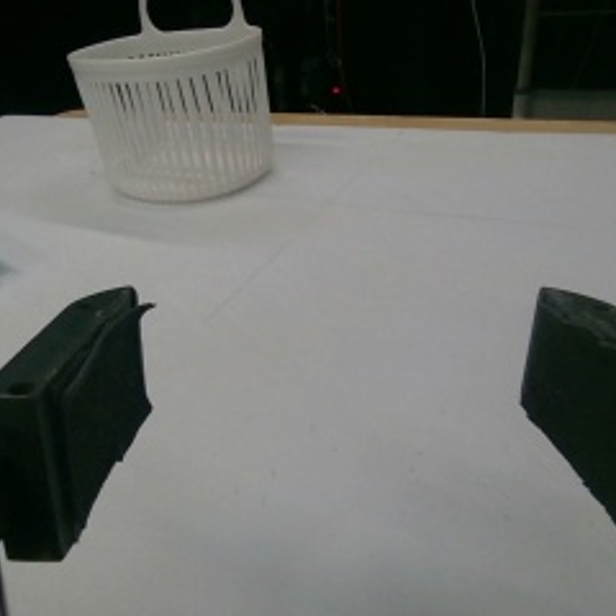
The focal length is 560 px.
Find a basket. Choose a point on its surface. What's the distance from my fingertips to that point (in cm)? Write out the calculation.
Where the fingertips would meet: pixel (333, 340), depth ≈ 11.2 cm
Basket: pixel (175, 116), depth ≈ 33.9 cm
Ahead = object depth − fingertip depth = 33.9 − 11.2 = 22.7 cm
Right of the fingertips ≈ -7.8 cm
Down from the fingertips ≈ -12.3 cm
Straight-line distance = √(ahead² + right² + down²) = √(22.7² + (-7.8)² + (-12.3)²) = 27.0 cm
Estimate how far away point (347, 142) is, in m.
0.446
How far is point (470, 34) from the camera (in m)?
1.563
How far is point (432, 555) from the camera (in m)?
0.151
